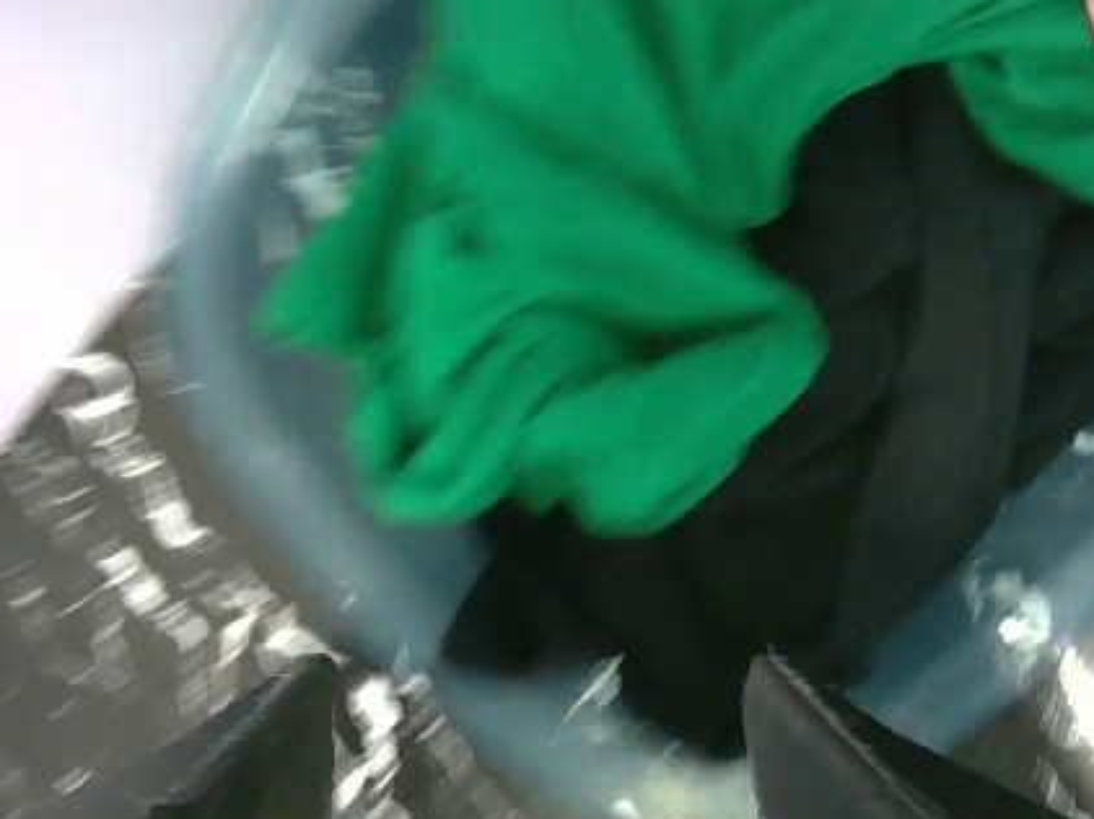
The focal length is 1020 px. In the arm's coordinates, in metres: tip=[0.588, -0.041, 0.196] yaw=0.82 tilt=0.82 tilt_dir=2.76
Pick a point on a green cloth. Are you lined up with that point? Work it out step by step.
Green cloth: pixel (548, 304)
Going straight down, the gripper lands at: (722, 564)
Error right in the picture ≈ -0.032 m
Error up in the picture ≈ 0.066 m
Picture right, in the arm's axes = (cos(yaw), sin(yaw)) = (cos(0.82), sin(0.82)) = (0.682, 0.731)
Picture up, in the arm's axes = (-sin(yaw), cos(yaw)) = (-0.731, 0.682)
Move = error right * picture right + error up * picture up = -0.032 * (0.682, 0.731) + 0.066 * (-0.731, 0.682) = (-0.070, 0.022) m
Goal = tip + move = (0.588, -0.041) + (-0.070, 0.022) = (0.518, -0.019) m
Distance to move = sqrt((-0.070)^2 + 0.022^2) = 0.073 m
Lined up (within 0.02 m)? 0.073 >= 0.02, so no
